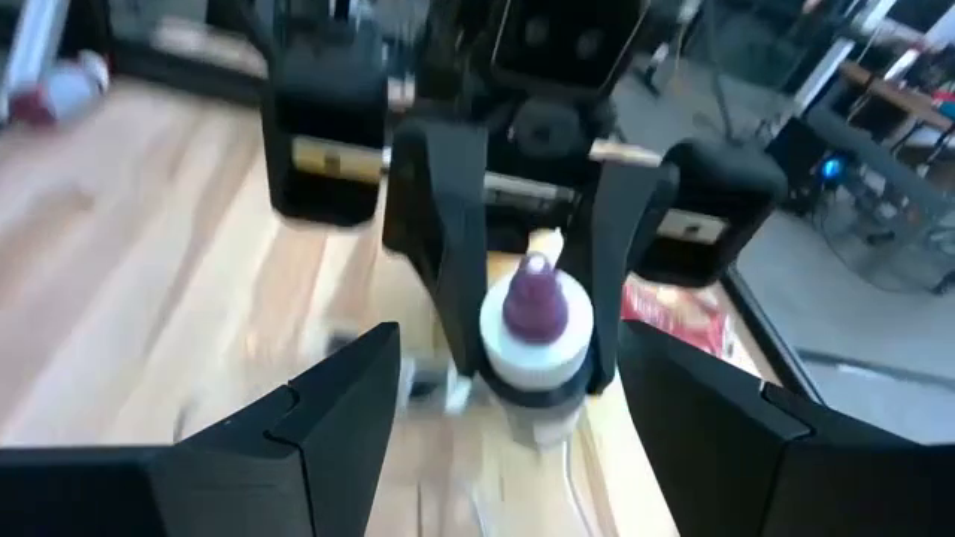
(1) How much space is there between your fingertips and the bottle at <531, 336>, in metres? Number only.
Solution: 0.003
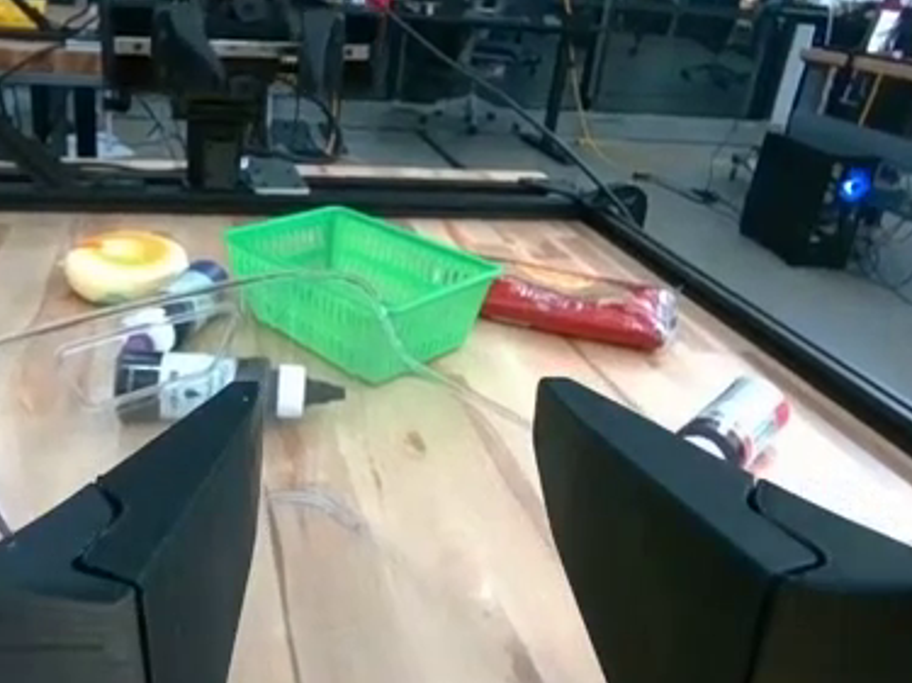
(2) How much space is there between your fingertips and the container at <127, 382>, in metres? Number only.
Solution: 0.319
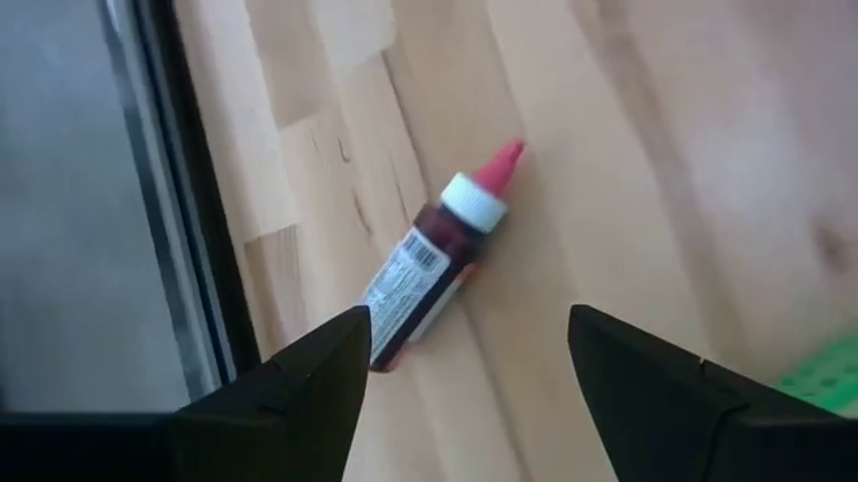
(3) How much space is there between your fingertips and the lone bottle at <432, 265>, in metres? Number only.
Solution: 0.076
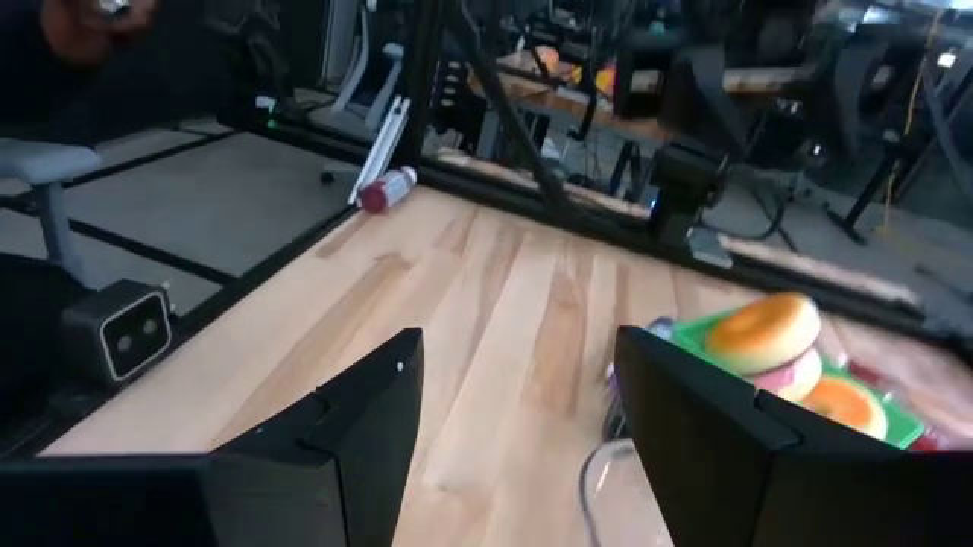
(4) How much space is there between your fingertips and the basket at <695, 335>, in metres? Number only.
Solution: 0.334
